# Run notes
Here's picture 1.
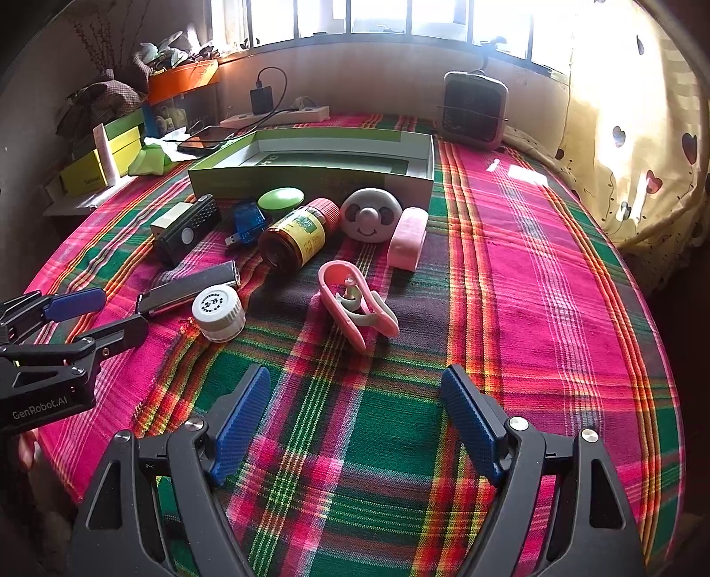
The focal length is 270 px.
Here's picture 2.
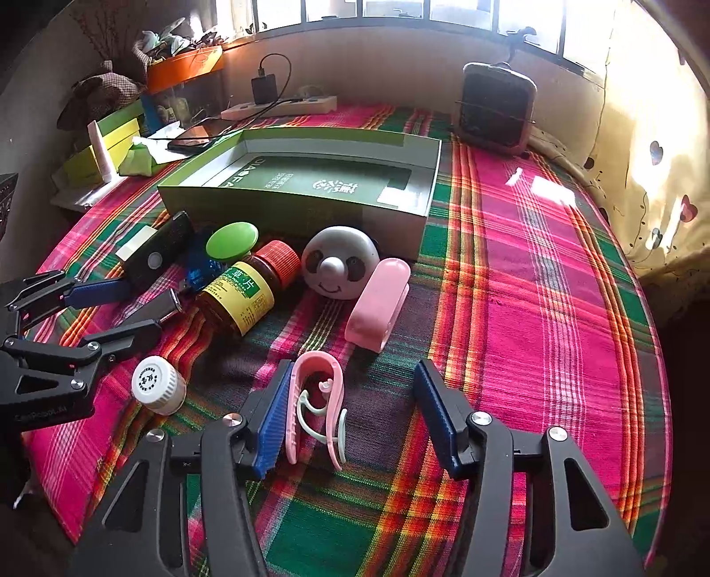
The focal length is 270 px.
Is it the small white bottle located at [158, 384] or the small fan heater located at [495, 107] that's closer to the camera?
The small white bottle.
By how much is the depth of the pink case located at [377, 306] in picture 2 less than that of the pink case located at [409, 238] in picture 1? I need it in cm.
3.4 cm.
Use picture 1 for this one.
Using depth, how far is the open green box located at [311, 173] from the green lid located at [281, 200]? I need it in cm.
Roughly 4.7 cm.
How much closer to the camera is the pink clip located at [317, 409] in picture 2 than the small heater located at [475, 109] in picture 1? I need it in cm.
21.8 cm.
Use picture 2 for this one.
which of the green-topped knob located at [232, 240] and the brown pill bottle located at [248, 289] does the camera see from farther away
The green-topped knob.
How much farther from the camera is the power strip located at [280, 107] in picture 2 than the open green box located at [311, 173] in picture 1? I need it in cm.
22.7 cm.
